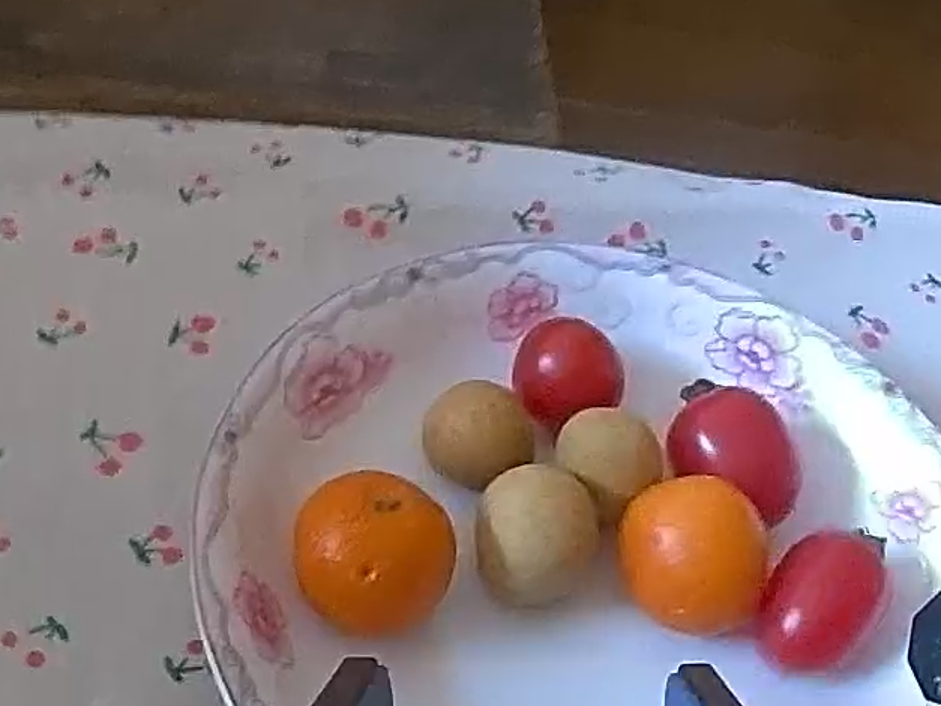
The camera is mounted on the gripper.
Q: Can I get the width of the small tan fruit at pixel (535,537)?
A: 2.7 centimeters
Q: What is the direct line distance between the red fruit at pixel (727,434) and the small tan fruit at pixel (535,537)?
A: 5.8 centimeters
